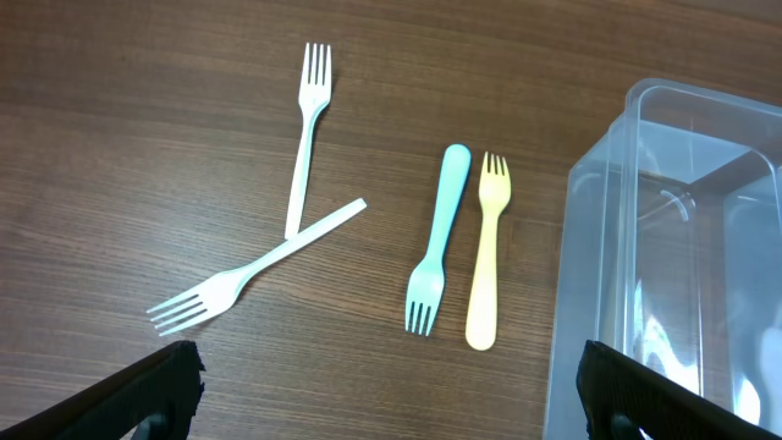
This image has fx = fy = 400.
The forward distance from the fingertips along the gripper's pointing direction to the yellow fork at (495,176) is 23.7 centimetres.
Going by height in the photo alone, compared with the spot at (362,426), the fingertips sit higher.
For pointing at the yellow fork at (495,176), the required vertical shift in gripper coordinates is down.
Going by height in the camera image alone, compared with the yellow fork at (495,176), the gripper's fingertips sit lower.
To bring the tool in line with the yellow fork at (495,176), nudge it right.
